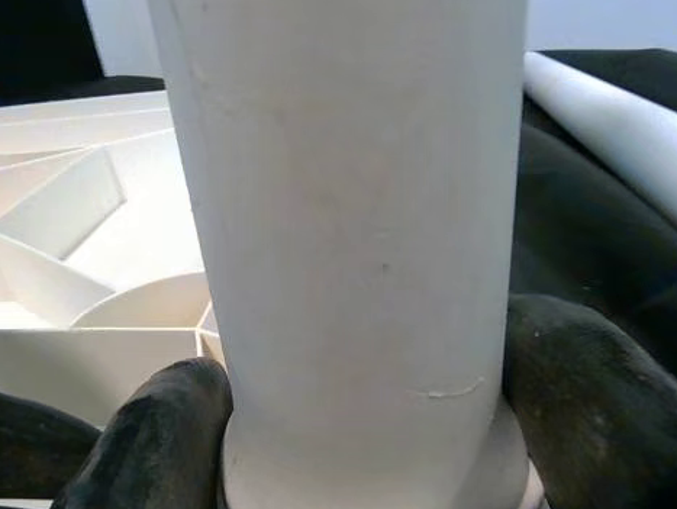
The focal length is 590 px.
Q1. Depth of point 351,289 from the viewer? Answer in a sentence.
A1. The photo places point 351,289 at a depth of 6.0 centimeters.

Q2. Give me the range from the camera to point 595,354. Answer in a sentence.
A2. Point 595,354 appears at a camera distance of 7.0 centimeters.

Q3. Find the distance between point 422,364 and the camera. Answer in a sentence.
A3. Along the camera's viewing axis, point 422,364 is 6.5 centimeters out.

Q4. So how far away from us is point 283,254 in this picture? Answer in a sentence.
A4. The distance between the lens and point 283,254 is 6.0 centimeters.

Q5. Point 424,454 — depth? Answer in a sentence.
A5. As far as I can tell, point 424,454 is 7.0 centimeters from the camera.

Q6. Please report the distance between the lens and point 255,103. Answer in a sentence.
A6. Point 255,103 sits 5.6 centimeters from the camera.

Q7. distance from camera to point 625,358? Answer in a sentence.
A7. Point 625,358 has a depth from the camera of 6.9 centimeters.

